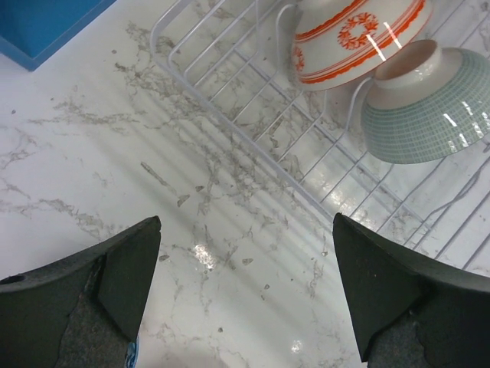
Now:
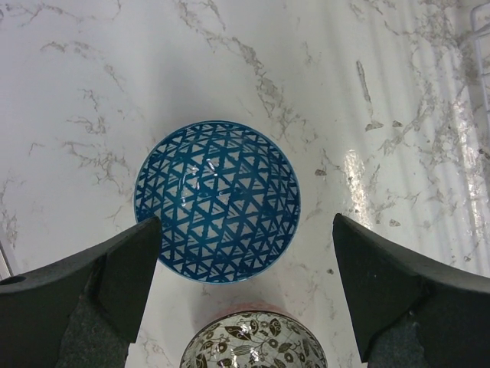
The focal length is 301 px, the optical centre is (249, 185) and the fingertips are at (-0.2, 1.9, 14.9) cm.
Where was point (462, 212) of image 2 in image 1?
[295, 221]
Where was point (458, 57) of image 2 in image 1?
[214, 116]
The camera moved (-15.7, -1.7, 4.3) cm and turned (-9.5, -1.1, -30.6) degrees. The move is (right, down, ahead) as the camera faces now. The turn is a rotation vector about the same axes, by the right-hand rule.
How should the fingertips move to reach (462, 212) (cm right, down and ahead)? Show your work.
Same point in image 1: (295, 221)
Lens distortion: small
With the camera's turn undone = (295, 221) rotated by (9.5, 1.1, 30.6) degrees = (289, 193)
Parallax in x = 289 - 462 = -173 px
Pixels from centre = 289 - 249 = 40 px
Depth = (focal length * move right - pixels from centre * move ahead) / parallax = (301 * (-15.7) - 40 * 4.3) / (-173) = (-4725.7 - 172) / (-173) = -4897.7 / (-173) = 28.3 cm
Right of the camera ≈ 20.3 cm
Down from the camera ≈ 2.6 cm
From the fingertips = (right, down, depth) - fingertips = (20.3, 2.6, 28.3) - (-0.2, 1.9, 14.9) = (20.5, 0.7, 13.4) cm
Between the fingers? no
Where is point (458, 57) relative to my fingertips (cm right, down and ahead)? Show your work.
Same point in image 1: (214, 116)
Lens distortion: small
With the camera's turn undone = (214, 116) rotated by (9.5, 1.1, 30.6) degrees = (273, 56)
Parallax in x = 273 - 458 = -185 px
Pixels from centre = 273 - 249 = 24 px
Depth = (focal length * move right - pixels from centre * move ahead) / parallax = (301 * (-15.7) - 24 * 4.3) / (-185) = (-4725.7 - 103.2) / (-185) = -4828.9 / (-185) = 26.1 cm
Right of the camera ≈ 18.4 cm
Down from the camera ≈ -11.2 cm
From the fingertips = (right, down, depth) - fingertips = (18.4, -11.2, 26.1) - (-0.2, 1.9, 14.9) = (18.6, -13.1, 11.2) cm
Between the fingers? no
